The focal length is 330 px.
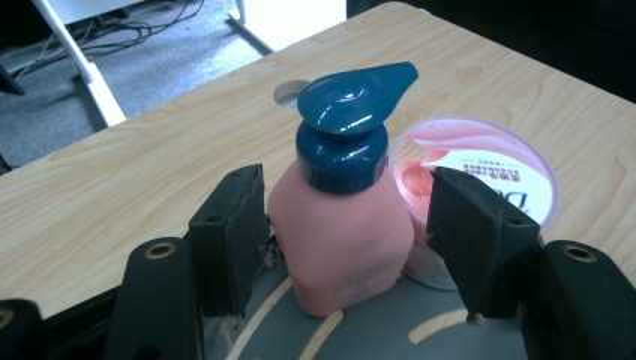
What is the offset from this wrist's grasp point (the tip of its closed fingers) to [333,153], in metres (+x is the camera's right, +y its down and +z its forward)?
(-0.004, -0.017, 0.015)

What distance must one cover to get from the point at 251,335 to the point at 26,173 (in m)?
0.265

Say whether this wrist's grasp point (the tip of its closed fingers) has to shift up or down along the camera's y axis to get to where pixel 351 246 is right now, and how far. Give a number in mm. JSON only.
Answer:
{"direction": "down", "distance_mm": 24}

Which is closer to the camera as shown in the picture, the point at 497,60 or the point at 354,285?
the point at 354,285

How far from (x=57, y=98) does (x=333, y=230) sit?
1.634m

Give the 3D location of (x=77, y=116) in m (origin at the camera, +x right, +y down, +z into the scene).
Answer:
(-0.931, -0.247, 1.253)

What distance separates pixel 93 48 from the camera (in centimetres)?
153.9

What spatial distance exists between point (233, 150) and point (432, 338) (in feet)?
0.729

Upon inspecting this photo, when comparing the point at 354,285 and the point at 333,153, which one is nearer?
the point at 333,153

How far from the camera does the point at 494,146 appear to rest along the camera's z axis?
0.202 m

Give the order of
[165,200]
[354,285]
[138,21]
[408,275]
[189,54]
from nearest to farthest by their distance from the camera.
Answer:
[354,285], [408,275], [165,200], [189,54], [138,21]

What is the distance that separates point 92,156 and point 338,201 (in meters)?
0.280

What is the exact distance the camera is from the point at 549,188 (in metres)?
0.182

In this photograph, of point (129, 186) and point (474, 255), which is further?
point (129, 186)

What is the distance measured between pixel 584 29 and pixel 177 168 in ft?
4.052

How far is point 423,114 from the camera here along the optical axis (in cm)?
32.8

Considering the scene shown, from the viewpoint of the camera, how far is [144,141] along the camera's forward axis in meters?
0.317

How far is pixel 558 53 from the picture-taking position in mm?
1049

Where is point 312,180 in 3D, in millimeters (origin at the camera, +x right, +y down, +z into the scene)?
(-2, 1, 139)

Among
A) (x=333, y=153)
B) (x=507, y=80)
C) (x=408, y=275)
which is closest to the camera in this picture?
(x=333, y=153)

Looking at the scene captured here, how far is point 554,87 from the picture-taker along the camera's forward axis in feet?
1.147

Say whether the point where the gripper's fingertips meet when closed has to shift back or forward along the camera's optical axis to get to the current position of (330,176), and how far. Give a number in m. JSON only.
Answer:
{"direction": "forward", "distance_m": 0.020}

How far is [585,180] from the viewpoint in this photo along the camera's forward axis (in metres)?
0.272

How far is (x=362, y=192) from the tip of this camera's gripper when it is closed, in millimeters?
30

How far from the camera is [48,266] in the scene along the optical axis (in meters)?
0.239

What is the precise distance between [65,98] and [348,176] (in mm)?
1621

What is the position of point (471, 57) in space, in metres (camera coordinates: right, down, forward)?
(0.187, -0.147, 0.389)
